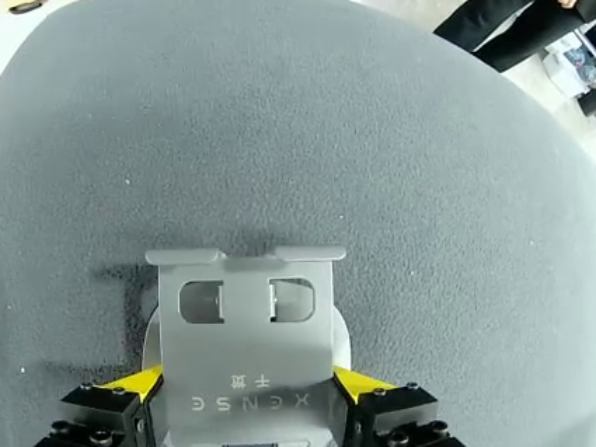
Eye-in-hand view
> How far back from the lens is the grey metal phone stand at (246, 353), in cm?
8.8 centimetres
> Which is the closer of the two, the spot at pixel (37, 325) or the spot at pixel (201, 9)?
the spot at pixel (37, 325)
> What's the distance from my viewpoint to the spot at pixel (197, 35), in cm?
13.2 centimetres
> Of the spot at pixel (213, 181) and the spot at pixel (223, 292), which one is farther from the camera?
the spot at pixel (213, 181)
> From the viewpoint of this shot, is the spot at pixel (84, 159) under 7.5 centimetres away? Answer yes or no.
no
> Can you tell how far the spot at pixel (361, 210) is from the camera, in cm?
12.5 centimetres
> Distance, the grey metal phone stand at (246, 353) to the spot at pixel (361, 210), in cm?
7.4 centimetres
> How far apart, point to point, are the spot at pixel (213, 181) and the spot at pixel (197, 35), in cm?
9.0 centimetres
